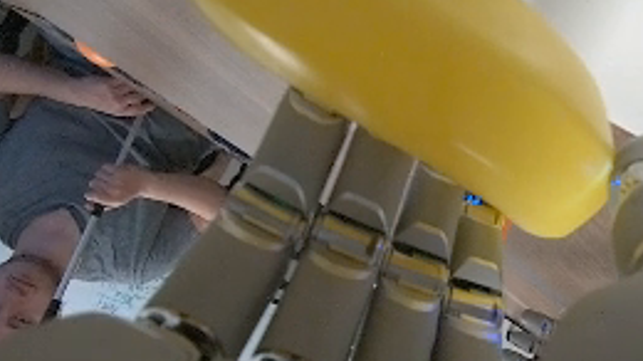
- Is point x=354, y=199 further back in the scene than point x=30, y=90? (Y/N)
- N
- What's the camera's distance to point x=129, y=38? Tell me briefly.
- I'd say 526 mm.
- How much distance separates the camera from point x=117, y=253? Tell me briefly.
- I'd say 1561 mm.
